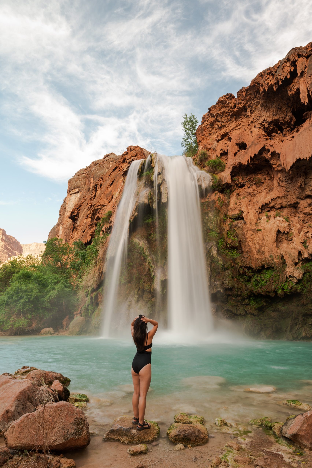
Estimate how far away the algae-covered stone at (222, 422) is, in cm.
450.8
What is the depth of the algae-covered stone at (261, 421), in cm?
452.3
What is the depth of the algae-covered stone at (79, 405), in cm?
534.0
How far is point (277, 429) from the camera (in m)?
4.16
